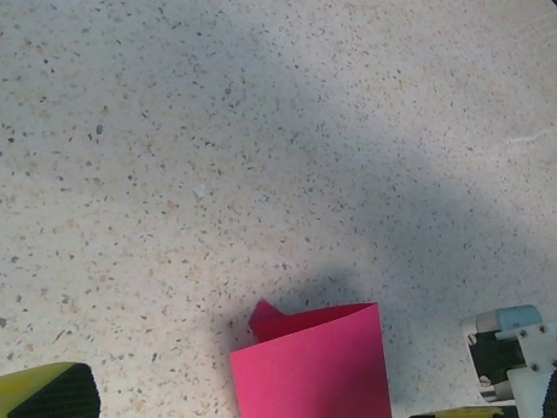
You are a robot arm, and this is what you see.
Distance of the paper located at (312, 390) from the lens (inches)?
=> 10.6 inches
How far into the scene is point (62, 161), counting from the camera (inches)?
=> 9.7 inches
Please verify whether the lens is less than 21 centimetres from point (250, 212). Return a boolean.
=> false
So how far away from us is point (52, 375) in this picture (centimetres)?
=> 8.5 centimetres
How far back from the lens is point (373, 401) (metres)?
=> 0.287 metres
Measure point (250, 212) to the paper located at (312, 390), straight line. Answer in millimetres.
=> 114 millimetres
